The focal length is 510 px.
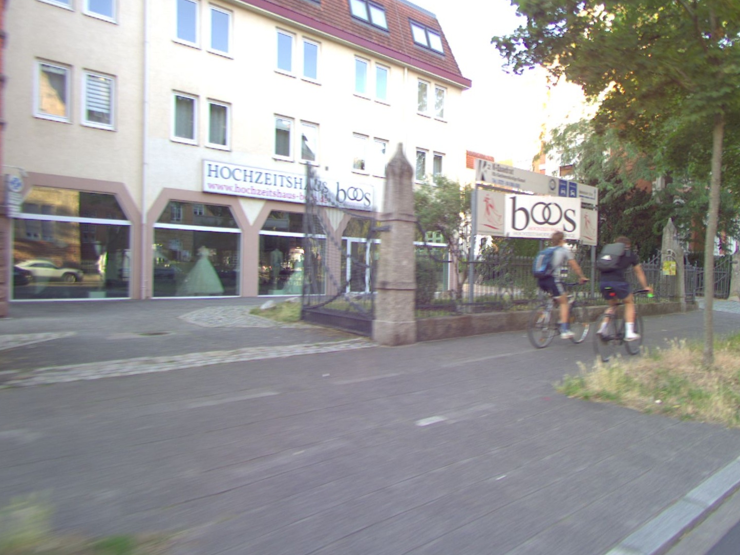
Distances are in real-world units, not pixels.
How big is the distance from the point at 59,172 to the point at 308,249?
8840 millimetres

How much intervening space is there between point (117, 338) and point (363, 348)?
367 cm

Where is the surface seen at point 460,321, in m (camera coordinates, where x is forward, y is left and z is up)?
(8.99, -1.61, -0.75)

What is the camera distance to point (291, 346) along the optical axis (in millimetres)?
7214

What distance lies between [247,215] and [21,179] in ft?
20.9

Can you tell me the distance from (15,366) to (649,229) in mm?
27794

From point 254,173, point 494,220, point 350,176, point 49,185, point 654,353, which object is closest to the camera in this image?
point 654,353

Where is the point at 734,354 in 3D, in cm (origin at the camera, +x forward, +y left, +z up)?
(739, -552, -112)

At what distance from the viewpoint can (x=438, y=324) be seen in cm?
864

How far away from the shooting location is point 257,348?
7.01 meters

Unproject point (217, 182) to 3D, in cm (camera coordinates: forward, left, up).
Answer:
(1723, 506, 306)

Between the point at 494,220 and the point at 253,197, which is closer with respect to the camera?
the point at 494,220

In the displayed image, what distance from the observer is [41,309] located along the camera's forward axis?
463 inches

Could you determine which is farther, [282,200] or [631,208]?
[631,208]

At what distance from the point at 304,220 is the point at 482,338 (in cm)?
431

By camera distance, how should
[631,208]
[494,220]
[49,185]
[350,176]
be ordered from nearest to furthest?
[494,220] < [49,185] < [350,176] < [631,208]

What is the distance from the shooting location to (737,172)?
14.1m

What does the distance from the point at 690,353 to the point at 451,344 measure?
3.36m

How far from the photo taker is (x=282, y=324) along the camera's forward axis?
9.65 metres

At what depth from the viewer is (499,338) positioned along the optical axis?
860cm

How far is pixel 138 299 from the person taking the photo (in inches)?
594

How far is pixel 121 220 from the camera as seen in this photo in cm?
1576

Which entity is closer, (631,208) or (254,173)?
(254,173)
